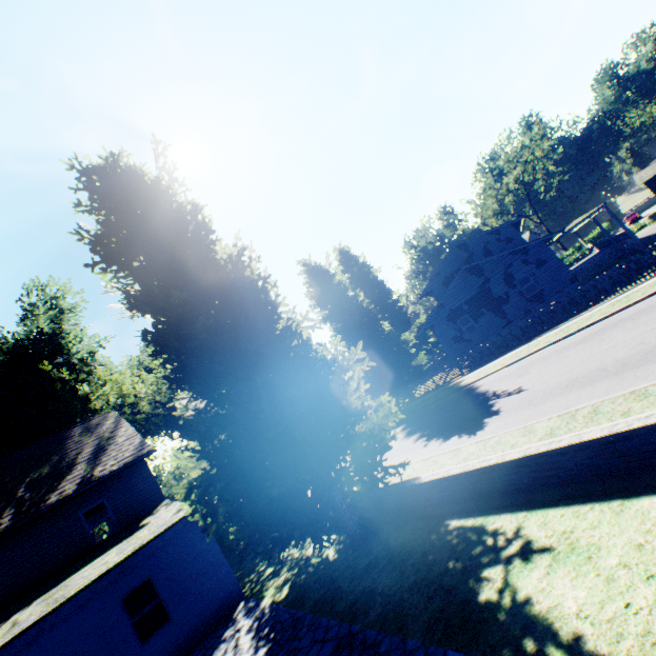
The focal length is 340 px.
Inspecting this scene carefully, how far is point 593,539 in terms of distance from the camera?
4.83m

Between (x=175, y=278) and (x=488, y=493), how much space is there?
32.8 feet

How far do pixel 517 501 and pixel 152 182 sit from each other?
13866 millimetres

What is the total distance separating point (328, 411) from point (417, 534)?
3.59 metres

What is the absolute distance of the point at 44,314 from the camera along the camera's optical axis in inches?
1103

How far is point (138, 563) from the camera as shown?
10815mm

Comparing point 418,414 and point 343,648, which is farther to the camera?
point 418,414

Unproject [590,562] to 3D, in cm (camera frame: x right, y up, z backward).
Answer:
(351, -315, -452)

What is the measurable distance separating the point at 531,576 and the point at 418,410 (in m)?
19.1

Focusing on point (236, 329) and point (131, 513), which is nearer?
point (236, 329)

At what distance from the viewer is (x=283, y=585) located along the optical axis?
405 inches

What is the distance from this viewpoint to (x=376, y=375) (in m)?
27.6

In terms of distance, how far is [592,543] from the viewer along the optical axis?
4.78 meters

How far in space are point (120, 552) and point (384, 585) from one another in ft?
31.8

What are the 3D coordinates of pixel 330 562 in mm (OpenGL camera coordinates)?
(52, -6828, -9711)

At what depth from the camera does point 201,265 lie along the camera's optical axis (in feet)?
32.7

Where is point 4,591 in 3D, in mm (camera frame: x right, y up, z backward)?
(-12100, -9853, -12345)

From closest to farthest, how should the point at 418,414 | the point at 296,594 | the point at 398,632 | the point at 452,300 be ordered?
the point at 398,632
the point at 296,594
the point at 418,414
the point at 452,300

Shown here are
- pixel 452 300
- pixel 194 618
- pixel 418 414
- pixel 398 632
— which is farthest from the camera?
pixel 452 300

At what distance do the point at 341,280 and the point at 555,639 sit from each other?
28.6 metres

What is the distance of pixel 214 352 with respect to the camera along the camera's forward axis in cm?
1015

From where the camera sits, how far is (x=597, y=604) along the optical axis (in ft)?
13.0

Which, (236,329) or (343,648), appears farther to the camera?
(236,329)
